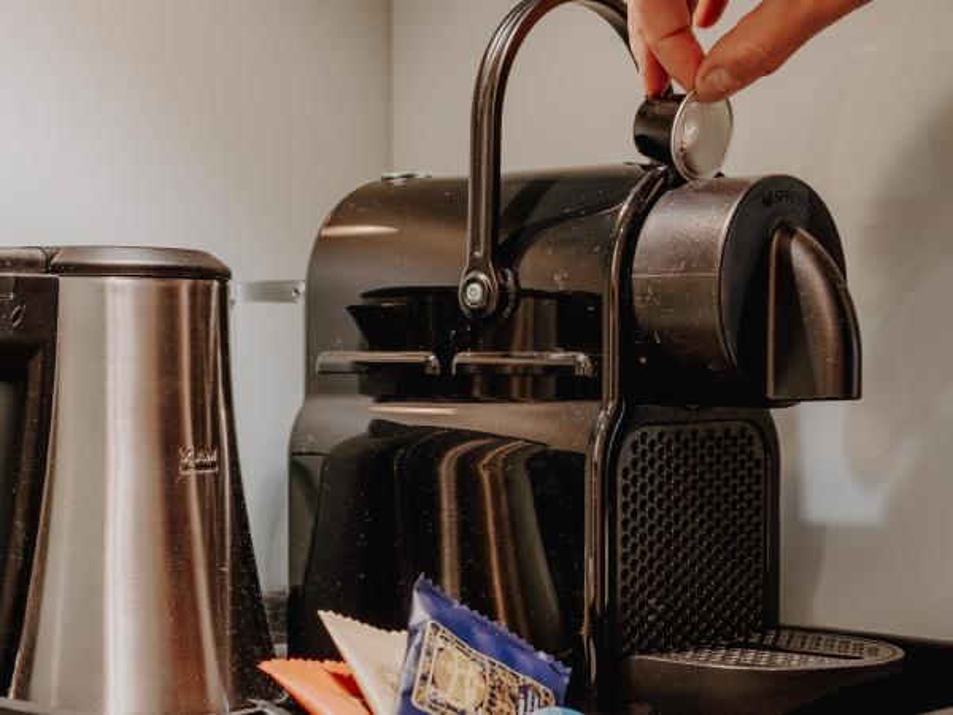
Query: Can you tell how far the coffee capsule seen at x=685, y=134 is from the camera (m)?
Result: 0.738
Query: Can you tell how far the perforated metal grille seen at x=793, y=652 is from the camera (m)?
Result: 0.743
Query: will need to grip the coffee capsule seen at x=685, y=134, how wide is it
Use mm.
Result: 38
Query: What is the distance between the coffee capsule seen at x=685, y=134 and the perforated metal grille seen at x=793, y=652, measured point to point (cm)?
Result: 20.7
